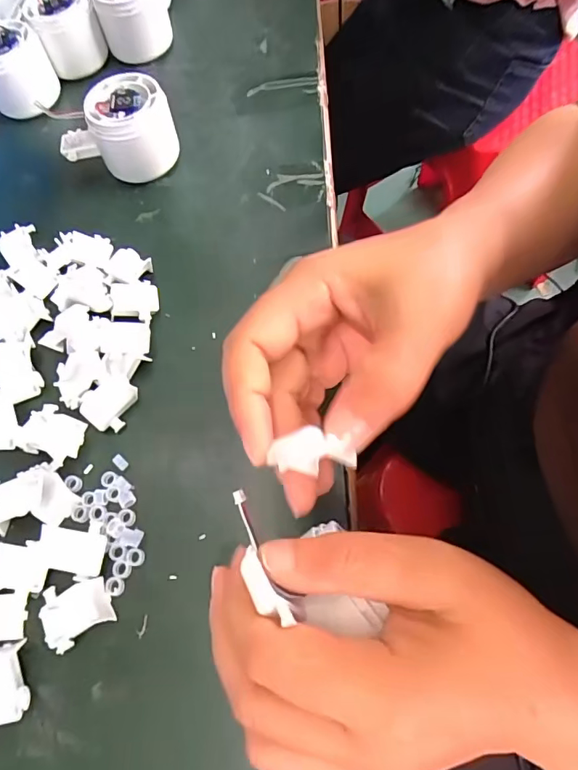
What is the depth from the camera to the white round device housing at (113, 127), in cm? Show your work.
Edge pixels: (60, 141), (179, 142)
Real size across the line of sight ≈ 8.6 cm
Apparent size = √((179 - 60)² + (142 - 141)²) = 119 px
Focal length ≈ 480 px
Distance from the camera = focal length × real size / apparent size = 480 × 8.6 / 119 = 34.7 cm
